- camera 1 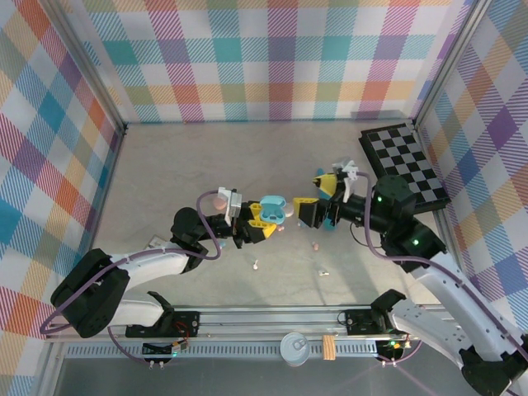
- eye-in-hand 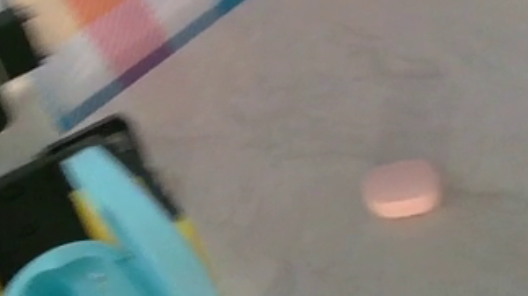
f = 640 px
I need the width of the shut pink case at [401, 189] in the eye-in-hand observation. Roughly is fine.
59 millimeters
